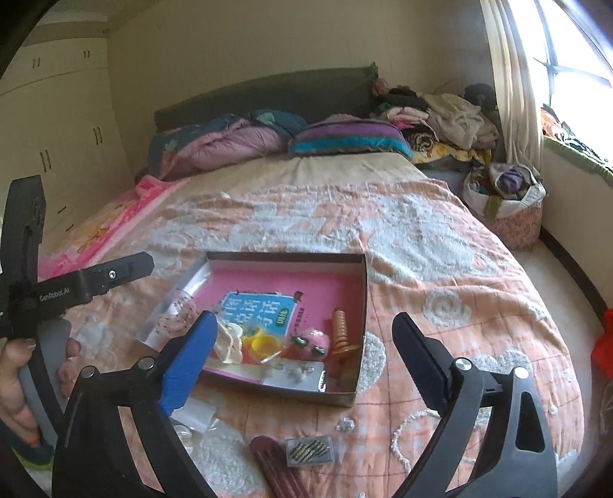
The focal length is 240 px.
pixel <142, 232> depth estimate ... 25.9 in
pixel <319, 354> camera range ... 9.3 in
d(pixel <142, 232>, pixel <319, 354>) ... 28.7 in
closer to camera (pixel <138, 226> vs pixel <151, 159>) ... pixel <138, 226>
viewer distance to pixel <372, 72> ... 59.7 in
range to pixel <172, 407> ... 2.4 in
